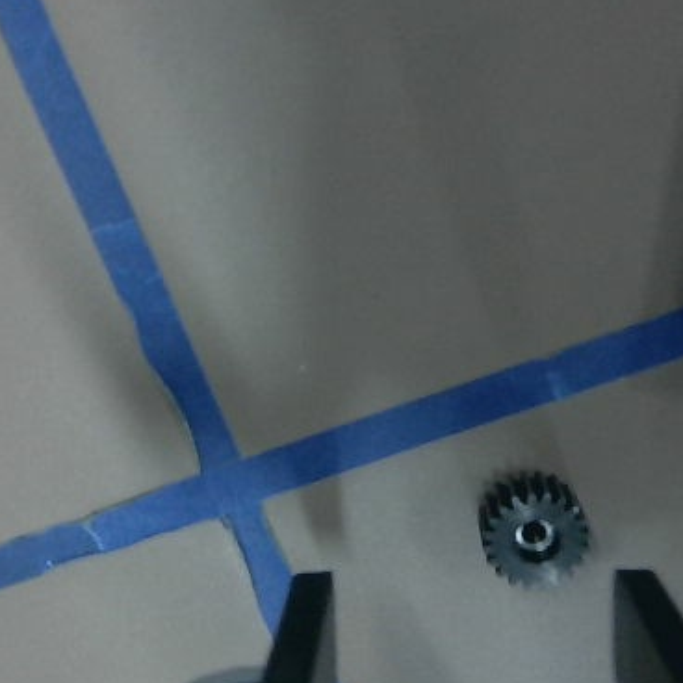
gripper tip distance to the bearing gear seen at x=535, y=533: 2.3 centimetres
